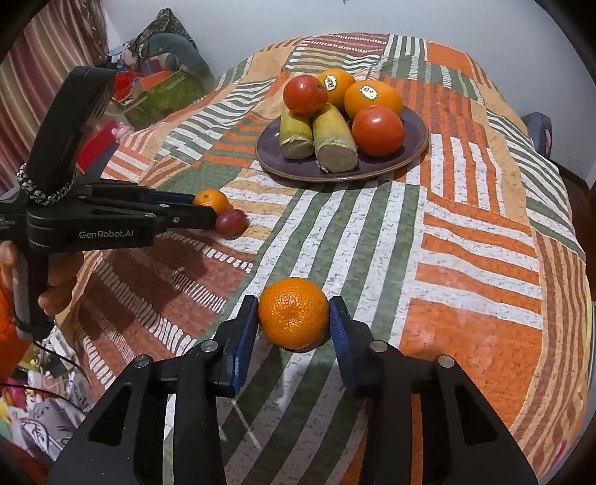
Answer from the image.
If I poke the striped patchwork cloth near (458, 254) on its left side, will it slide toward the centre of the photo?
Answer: no
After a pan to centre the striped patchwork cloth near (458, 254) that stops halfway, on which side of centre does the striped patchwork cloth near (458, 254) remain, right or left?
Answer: right
